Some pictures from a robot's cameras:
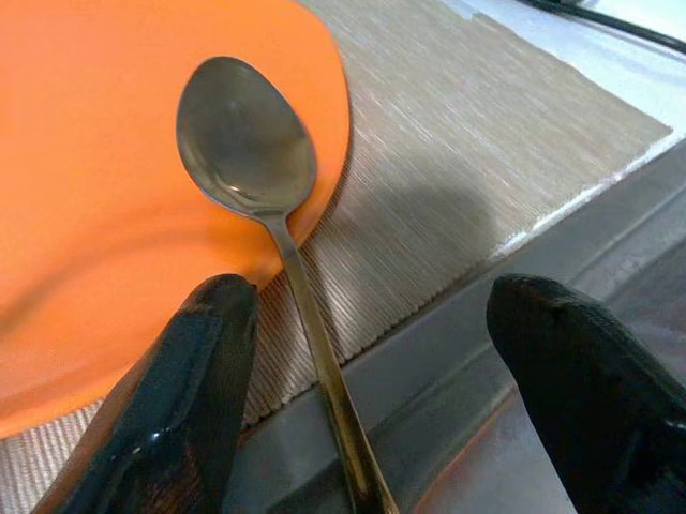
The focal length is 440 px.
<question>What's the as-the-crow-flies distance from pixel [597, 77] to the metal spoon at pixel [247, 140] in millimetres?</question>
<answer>About 227 mm.</answer>
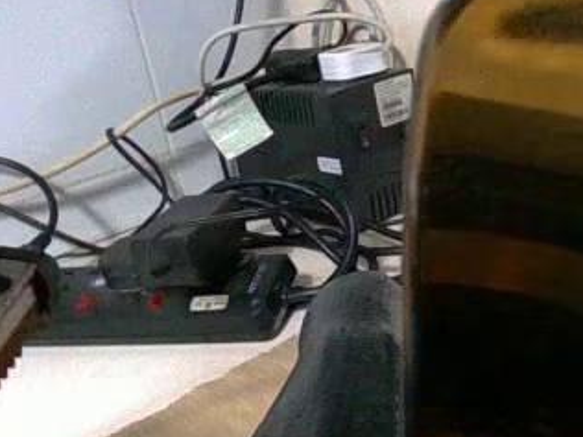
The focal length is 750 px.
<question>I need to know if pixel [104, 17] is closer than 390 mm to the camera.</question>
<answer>No.</answer>
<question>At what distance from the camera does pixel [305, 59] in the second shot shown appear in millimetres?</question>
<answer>I'd say 579 mm.</answer>
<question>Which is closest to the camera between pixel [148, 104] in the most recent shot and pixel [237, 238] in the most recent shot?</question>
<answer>I'd say pixel [237, 238] in the most recent shot.</answer>
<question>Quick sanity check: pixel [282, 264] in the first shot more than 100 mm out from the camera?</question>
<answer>Yes.</answer>
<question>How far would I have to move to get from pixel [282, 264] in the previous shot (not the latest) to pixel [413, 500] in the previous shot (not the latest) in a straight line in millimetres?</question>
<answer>It comes to 70 mm.</answer>
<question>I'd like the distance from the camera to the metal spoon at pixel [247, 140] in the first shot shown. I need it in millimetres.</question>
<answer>Approximately 137 mm.</answer>
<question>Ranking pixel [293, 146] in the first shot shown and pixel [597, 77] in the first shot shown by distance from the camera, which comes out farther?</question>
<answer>Pixel [597, 77] in the first shot shown is deeper.</answer>
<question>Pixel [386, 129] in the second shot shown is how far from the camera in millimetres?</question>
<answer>Pixel [386, 129] in the second shot shown sits about 555 mm away.</answer>
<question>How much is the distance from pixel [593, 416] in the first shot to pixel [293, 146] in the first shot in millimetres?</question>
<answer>They're about 114 mm apart.</answer>
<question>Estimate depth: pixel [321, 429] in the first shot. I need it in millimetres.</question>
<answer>The camera is 105 mm from pixel [321, 429] in the first shot.</answer>
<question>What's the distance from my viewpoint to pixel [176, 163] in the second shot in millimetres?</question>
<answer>Approximately 708 mm.</answer>
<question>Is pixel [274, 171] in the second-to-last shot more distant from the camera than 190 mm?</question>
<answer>No.</answer>
